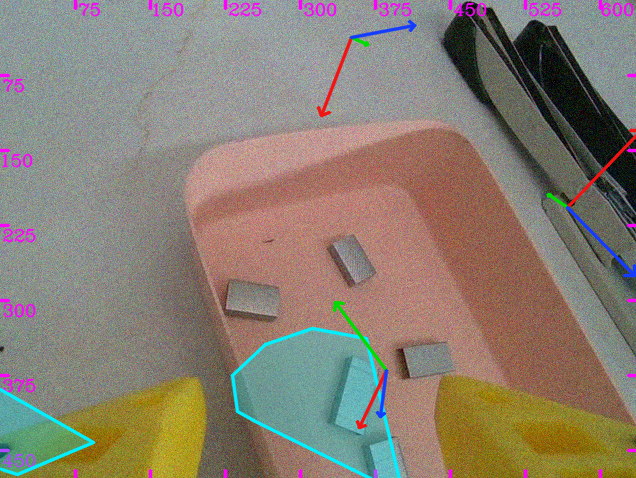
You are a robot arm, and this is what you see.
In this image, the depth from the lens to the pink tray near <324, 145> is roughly 162 mm.
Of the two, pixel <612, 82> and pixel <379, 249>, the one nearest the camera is pixel <379, 249>.
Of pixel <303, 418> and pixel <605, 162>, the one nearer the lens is pixel <303, 418>.
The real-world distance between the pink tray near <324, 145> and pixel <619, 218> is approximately 179 mm.
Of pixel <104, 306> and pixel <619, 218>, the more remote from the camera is pixel <619, 218>.
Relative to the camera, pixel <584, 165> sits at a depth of 249 mm.
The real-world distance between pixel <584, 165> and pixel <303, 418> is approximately 218 mm.
